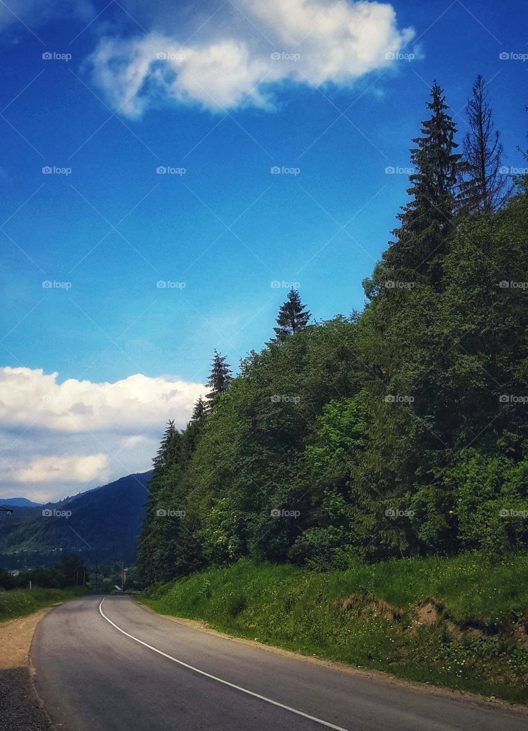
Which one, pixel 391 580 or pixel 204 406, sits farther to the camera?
pixel 204 406

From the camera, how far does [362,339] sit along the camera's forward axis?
29.6 meters

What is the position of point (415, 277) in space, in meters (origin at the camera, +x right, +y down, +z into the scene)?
(7.61, -4.44, 26.27)

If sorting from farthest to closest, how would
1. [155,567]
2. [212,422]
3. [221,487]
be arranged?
[155,567]
[212,422]
[221,487]

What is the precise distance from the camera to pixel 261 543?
32.4 meters

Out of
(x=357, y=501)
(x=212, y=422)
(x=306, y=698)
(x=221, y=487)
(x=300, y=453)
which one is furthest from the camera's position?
(x=212, y=422)

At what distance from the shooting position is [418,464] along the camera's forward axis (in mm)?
22219

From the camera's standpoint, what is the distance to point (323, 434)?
2880 centimetres

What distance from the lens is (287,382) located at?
1340 inches

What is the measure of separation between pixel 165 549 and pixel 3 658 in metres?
36.8

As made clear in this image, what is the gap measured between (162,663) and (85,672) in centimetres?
217

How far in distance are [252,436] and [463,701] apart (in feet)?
77.7

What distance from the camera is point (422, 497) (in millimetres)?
20953

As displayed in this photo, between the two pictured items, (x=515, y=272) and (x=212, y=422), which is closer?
(x=515, y=272)

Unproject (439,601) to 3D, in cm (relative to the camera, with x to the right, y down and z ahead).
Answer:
(536, 721, 1592)

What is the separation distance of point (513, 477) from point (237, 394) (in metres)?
24.8

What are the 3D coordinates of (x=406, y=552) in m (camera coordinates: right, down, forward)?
(6.33, 8.31, 23.19)

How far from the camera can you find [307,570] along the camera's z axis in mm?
27828

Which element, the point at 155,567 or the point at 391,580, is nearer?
the point at 391,580

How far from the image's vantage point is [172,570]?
54031mm

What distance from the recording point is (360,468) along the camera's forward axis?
25422 millimetres

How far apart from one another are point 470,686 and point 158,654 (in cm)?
992

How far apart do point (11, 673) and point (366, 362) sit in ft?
68.9
